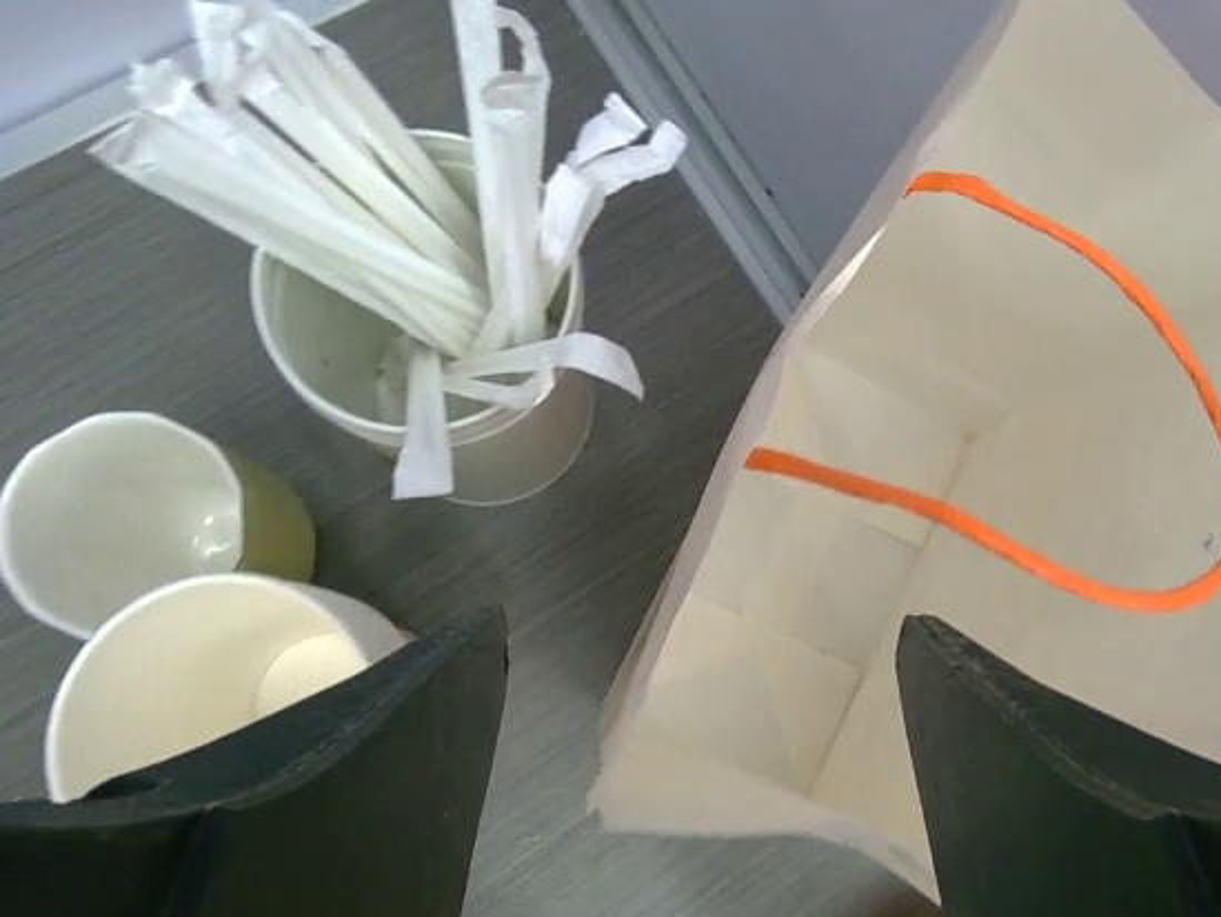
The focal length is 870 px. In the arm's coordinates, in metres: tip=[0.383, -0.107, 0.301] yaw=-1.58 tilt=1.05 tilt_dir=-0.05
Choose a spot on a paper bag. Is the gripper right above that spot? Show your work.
Paper bag: pixel (964, 365)
Where the gripper would land: (663, 669)
Offset right in the picture ≈ 0.132 m
Offset up in the picture ≈ 0.135 m
Picture right, in the arm's axes = (cos(yaw), sin(yaw)) = (cos(-1.58), sin(-1.58)) = (-0.009, -1.000)
Picture up, in the arm's axes = (-sin(yaw), cos(yaw)) = (1.000, -0.009)
Move = offset right × picture right + offset up × picture up = 0.132 × (-0.009, -1.000) + 0.135 × (1.000, -0.009) = (0.134, -0.133) m
Target = tip + move = (0.383, -0.107) + (0.134, -0.133) = (0.517, -0.240) m
Distance to move = √(0.134² + (-0.133)²) = 0.189 m
Lined up (within 0.02 m)? 0.189 ≥ 0.02, so no
